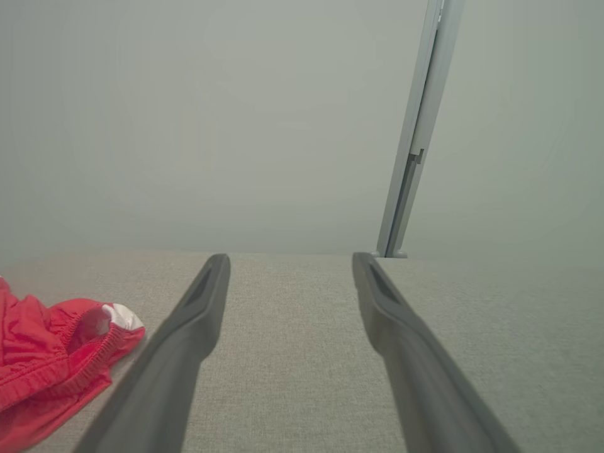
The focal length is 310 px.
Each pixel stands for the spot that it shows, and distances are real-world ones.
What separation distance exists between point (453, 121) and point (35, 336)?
78.4 centimetres

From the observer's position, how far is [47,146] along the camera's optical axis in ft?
2.008

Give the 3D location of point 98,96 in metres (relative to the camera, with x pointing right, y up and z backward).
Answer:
(-0.393, 0.252, -0.592)

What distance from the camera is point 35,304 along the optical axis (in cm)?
22.8

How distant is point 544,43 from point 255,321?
804 millimetres

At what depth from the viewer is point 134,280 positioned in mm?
363

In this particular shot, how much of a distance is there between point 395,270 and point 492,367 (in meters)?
0.189

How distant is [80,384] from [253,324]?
0.144m

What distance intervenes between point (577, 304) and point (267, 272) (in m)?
0.407

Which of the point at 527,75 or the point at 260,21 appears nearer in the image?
the point at 260,21

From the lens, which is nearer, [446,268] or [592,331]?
[592,331]

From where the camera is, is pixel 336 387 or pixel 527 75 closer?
pixel 336 387

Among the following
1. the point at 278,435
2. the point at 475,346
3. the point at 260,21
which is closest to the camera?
the point at 278,435

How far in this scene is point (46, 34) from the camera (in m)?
0.541

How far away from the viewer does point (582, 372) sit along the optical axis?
27.3 centimetres

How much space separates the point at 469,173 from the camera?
746mm

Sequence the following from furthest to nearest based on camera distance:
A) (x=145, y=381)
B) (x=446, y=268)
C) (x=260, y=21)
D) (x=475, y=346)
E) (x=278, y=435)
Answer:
(x=260, y=21), (x=446, y=268), (x=475, y=346), (x=278, y=435), (x=145, y=381)

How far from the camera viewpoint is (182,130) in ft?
2.093

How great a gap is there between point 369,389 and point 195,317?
0.693ft

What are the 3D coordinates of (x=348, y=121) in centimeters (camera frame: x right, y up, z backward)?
(10.1, 22.4, -67.3)

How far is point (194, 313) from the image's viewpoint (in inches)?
3.01

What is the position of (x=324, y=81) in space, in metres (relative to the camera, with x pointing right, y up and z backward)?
(0.046, 0.293, -0.638)

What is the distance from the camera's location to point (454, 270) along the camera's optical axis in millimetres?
458
